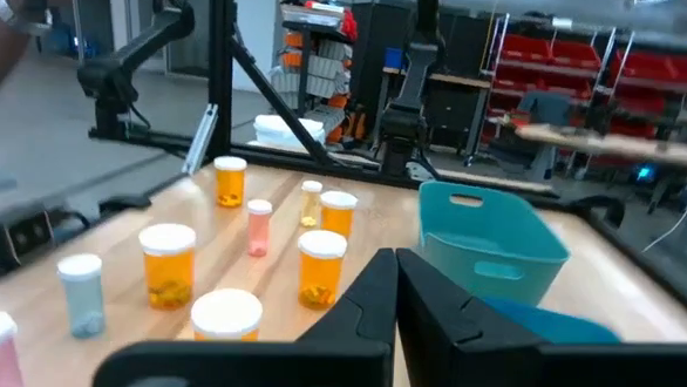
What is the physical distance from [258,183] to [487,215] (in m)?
0.386

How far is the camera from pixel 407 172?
0.764 meters

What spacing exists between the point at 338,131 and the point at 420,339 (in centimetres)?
326.4

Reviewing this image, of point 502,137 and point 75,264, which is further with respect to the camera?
point 502,137

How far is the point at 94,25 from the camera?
3960 millimetres

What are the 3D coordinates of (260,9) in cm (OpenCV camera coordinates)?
(-79.7, -177.5, 369.5)

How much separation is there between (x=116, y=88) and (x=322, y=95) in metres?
2.184

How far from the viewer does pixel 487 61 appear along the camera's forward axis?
378.1cm

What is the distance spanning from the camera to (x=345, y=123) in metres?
3.336

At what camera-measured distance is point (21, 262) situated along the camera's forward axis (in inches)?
14.58

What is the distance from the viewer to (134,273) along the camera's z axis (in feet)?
1.275

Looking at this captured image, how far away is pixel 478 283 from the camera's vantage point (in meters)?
0.360

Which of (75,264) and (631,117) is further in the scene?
(631,117)

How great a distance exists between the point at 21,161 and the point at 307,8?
2052 millimetres

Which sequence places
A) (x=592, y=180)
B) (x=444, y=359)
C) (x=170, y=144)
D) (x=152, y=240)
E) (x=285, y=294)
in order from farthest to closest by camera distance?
(x=592, y=180) > (x=170, y=144) > (x=285, y=294) > (x=152, y=240) > (x=444, y=359)

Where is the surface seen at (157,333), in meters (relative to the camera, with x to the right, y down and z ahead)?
(-0.154, 0.116, 0.315)

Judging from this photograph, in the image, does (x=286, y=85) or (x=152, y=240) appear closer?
(x=152, y=240)

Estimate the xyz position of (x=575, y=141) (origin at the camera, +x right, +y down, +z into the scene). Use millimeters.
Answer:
(1510, -340, 2407)

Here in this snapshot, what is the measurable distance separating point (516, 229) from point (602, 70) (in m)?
3.884

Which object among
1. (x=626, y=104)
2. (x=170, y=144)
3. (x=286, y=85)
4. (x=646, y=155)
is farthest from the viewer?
(x=626, y=104)

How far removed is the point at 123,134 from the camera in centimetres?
80.1

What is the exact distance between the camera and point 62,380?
0.264m

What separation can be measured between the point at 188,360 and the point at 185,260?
331 mm
